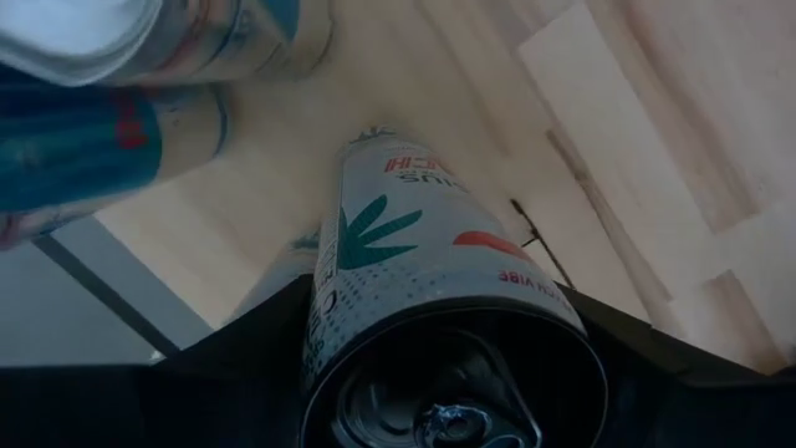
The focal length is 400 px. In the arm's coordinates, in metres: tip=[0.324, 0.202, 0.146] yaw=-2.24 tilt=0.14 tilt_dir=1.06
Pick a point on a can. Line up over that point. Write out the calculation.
Can: at (424, 271)
Going straight down, the gripper lands at: (438, 298)
Offset right in the picture: about -0.001 m
Offset up in the picture: about 0.025 m
Picture right, in the arm's axes = (cos(yaw), sin(yaw)) = (cos(-2.24), sin(-2.24)) = (-0.620, -0.784)
Picture up, in the arm's axes = (-sin(yaw), cos(yaw)) = (0.784, -0.620)
Move = offset right * picture right + offset up * picture up = -0.001 * (-0.620, -0.784) + 0.025 * (0.784, -0.620) = (0.020, -0.015) m
Target = tip + move = (0.324, 0.202) + (0.020, -0.015) = (0.344, 0.187) m
Distance to move = sqrt(0.020^2 + (-0.015)^2) = 0.025 m
Already lined up (within 0.02 m)? 0.025 >= 0.02, so no
